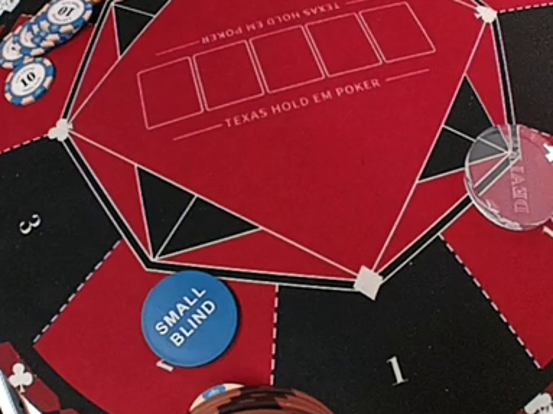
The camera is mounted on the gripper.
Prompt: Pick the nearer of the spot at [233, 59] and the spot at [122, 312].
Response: the spot at [122, 312]

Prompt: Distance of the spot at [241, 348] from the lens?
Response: 9.0 inches

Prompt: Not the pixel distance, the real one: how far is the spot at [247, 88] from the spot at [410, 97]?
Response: 3.8 inches

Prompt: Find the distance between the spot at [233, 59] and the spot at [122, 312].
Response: 6.5 inches

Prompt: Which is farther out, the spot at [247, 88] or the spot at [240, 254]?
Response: the spot at [247, 88]

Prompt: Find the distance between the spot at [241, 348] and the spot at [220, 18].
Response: 8.3 inches

